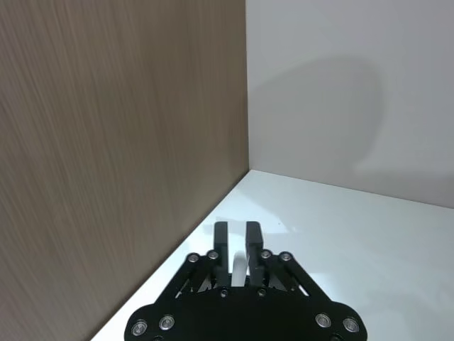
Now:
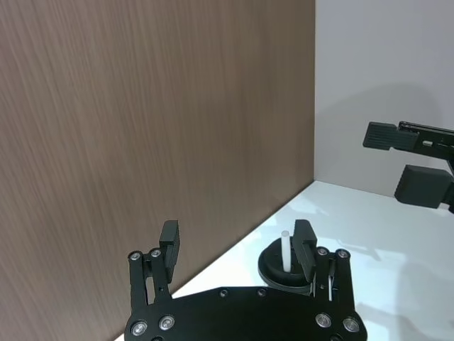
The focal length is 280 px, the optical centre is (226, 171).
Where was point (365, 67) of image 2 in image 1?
[305, 35]
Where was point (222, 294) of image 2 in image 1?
on the gripper
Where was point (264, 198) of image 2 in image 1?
[194, 201]
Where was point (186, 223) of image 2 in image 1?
[77, 265]
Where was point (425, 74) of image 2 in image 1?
[371, 46]
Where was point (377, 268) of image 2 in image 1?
[332, 279]
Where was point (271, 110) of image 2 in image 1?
[195, 89]
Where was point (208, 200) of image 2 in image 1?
[113, 223]
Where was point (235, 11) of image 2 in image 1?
out of view
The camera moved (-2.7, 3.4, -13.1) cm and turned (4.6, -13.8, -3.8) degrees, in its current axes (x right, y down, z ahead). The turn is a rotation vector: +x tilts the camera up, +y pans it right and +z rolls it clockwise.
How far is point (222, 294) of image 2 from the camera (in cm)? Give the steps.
In image 1: it moves with the camera, so can't triangulate
Depth by eye ≈ 11.6 cm
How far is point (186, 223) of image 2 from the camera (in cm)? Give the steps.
In image 1: (77, 265)
Lens distortion: small
Corrected for the turn = (77, 265) rotated by (-4.6, 13.8, 3.8) degrees = (146, 273)
Parallax in y = 273 - 223 = 50 px
Pixels from centre = 273 - 171 = 102 px
Depth = (focal length · move down - pixels from centre · move ahead) / parallax = (280 · 3.4 - 102 · (-13.1)) / 50 = (952 - (-1336.2)) / 50 = 2288.2 / 50 = 45.8 cm
